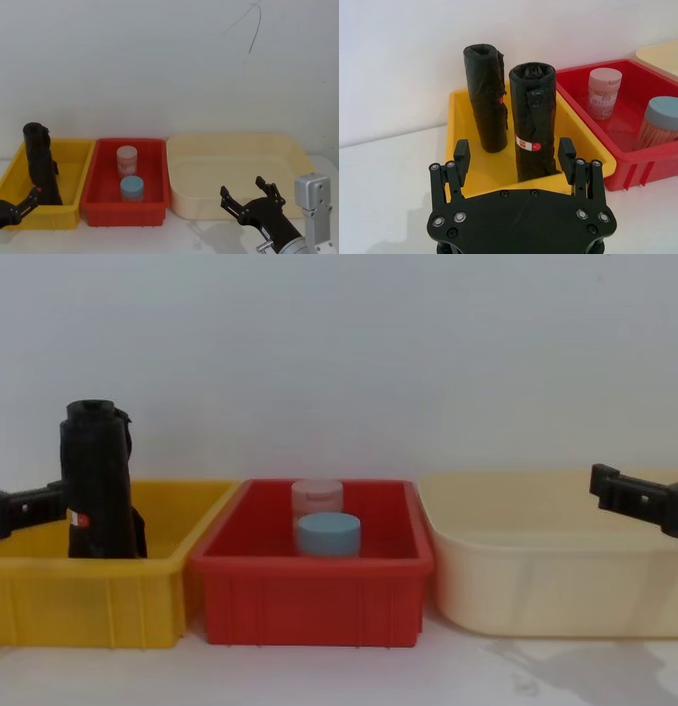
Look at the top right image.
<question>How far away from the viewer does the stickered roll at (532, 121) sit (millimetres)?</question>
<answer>191 millimetres.</answer>
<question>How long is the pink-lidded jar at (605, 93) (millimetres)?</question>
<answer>89 millimetres.</answer>
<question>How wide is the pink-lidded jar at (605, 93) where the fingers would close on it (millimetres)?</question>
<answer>47 millimetres.</answer>
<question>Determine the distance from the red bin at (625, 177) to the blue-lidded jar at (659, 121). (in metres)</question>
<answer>0.080 metres.</answer>
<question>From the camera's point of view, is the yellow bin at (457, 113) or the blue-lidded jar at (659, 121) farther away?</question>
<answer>The yellow bin.</answer>
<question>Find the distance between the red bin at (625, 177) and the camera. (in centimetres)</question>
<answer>25.0 centimetres.</answer>
